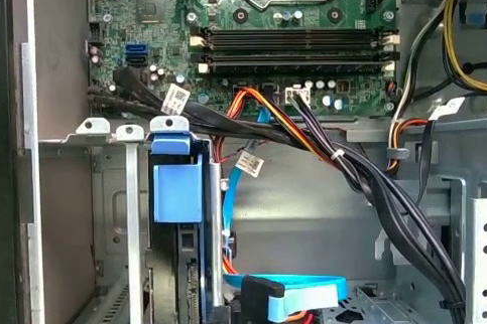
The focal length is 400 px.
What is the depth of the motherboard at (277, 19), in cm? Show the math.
Actual size ≈ 24.3 cm
Edges: (89, 19), (395, 19)
Size in the image = 395 - 89 = 306 px
Distance from the camera = focal length * actual size / size in the image = 400 * 24.3 / 306 = 31.8 cm
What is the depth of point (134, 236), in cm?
18.3
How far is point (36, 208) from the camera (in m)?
0.169
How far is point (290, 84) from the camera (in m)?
0.314
